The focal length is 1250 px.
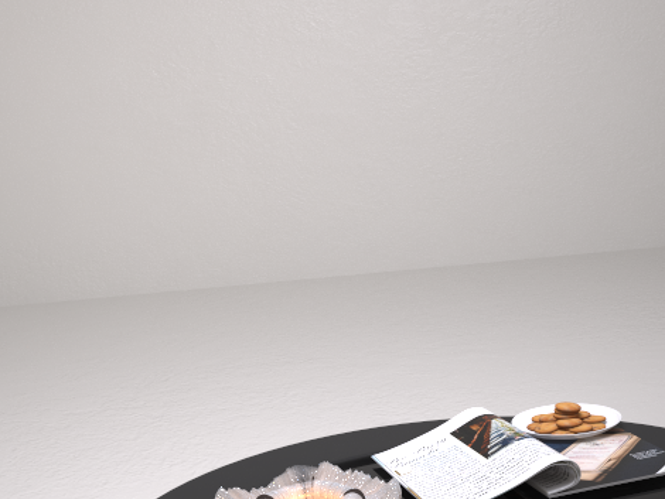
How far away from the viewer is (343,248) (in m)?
6.46

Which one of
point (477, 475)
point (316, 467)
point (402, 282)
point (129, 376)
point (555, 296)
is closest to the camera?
point (477, 475)

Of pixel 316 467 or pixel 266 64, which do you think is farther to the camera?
pixel 266 64

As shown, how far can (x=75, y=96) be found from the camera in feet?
21.2

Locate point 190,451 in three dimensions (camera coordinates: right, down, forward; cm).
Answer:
(-41, 59, 367)

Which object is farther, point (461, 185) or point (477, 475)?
point (461, 185)

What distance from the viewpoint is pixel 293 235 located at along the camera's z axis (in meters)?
6.48

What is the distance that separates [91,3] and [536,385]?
138 inches

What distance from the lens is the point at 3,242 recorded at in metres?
6.63

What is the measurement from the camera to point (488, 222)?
637 cm

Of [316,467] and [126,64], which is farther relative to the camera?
[126,64]

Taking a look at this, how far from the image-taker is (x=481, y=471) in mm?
1767

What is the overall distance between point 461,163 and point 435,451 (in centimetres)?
453

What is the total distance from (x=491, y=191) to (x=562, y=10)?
961mm

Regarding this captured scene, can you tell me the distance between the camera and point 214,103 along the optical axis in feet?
21.0

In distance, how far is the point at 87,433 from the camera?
13.1 ft

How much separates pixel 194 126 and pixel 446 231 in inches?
55.1

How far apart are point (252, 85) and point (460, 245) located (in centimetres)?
134

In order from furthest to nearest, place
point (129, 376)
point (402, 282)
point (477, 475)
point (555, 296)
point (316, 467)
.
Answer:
point (402, 282), point (555, 296), point (129, 376), point (316, 467), point (477, 475)

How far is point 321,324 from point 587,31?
2099 mm

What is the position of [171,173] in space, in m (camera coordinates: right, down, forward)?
(-0.84, -0.40, 6.49)

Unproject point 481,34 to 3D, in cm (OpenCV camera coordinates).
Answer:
(74, -107, 623)

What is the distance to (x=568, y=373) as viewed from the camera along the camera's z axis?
4.09 meters
